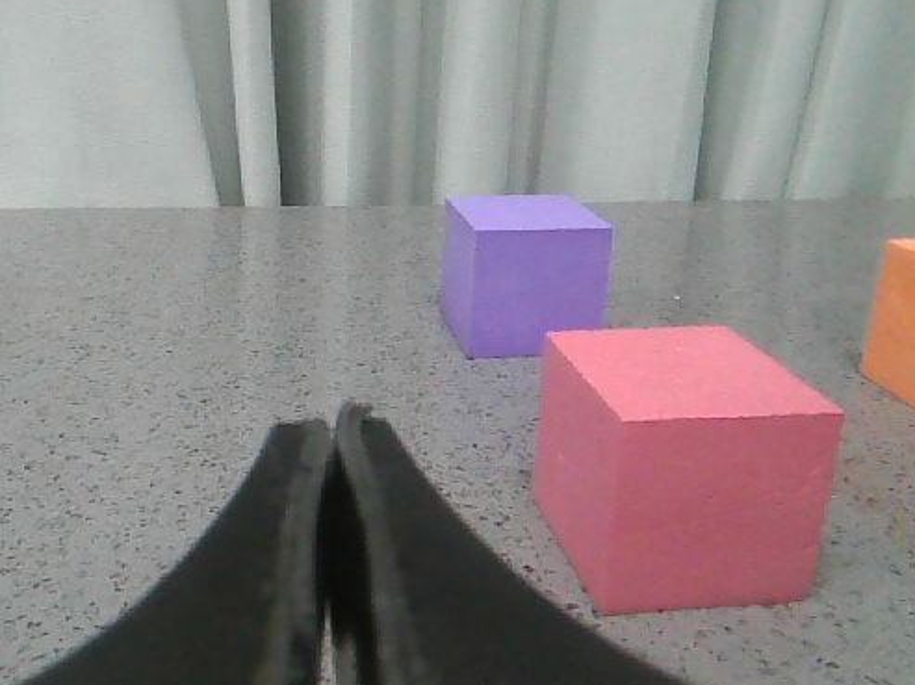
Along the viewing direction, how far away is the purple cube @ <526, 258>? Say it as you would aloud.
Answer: Fifteen inches
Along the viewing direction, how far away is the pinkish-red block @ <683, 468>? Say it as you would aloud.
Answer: Nine inches
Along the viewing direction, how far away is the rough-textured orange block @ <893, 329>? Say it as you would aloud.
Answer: Fifteen inches
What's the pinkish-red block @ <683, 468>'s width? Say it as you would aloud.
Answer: Three inches
